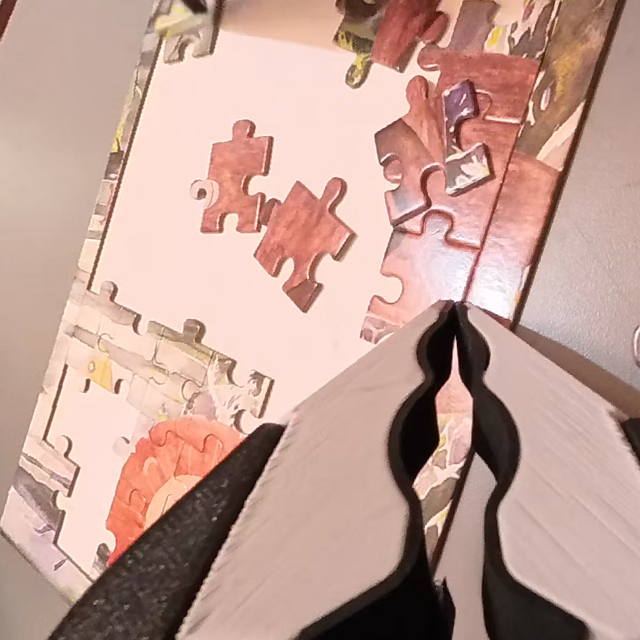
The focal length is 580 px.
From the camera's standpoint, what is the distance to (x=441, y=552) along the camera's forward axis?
145mm

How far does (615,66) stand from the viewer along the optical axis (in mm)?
135

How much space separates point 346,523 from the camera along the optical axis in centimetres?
7.7

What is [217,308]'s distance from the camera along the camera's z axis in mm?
227

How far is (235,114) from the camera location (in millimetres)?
239

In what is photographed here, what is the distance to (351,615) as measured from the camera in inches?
2.54

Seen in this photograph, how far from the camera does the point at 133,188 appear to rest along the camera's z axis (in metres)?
0.279

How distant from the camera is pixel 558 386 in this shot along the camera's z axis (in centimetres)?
9.5

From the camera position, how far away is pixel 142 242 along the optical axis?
26.8cm
